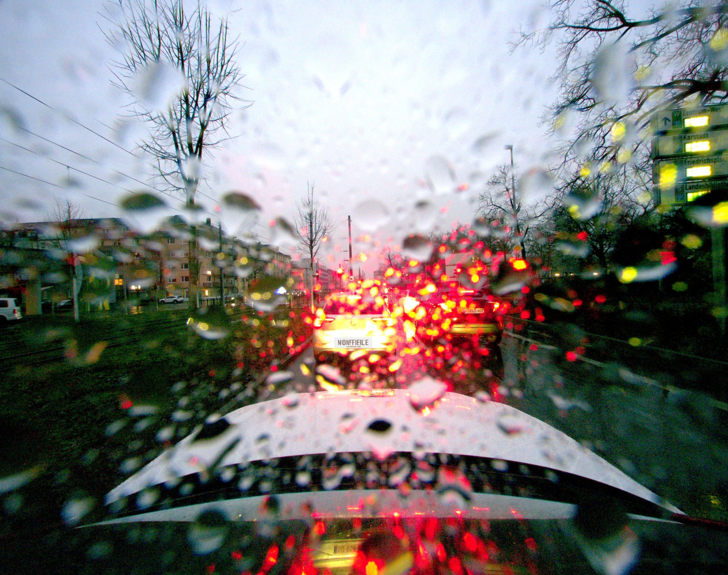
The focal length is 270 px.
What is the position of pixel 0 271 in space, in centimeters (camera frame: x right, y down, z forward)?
(-3886, -155, 2875)

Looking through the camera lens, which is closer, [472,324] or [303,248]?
[472,324]

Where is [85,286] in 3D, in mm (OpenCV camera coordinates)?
(-33611, 114, 32291)

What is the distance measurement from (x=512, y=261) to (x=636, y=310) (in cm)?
613

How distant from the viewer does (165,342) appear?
8066 mm

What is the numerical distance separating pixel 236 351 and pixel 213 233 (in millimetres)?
71850

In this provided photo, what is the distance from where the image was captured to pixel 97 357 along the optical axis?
6503 mm

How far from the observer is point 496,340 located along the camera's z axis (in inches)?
267

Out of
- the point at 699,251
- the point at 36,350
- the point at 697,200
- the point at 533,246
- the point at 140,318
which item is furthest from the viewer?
the point at 699,251

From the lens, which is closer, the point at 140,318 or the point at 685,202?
the point at 685,202

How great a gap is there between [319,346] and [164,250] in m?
69.0

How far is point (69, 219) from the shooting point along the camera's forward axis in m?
14.8

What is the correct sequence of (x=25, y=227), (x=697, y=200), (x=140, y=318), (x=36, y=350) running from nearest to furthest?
(x=697, y=200) < (x=36, y=350) < (x=140, y=318) < (x=25, y=227)

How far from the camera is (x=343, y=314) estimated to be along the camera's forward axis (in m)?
5.30

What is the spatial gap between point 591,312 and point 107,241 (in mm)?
81535

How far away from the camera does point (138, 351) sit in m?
6.88

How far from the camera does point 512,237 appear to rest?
553 inches

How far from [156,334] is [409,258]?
11.0 m

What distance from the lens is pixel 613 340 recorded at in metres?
7.24

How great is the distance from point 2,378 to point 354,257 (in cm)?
2776

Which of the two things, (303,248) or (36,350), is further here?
(303,248)

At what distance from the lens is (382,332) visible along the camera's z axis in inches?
208

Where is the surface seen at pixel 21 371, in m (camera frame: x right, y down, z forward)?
(-6.86, 1.67, 5.37)
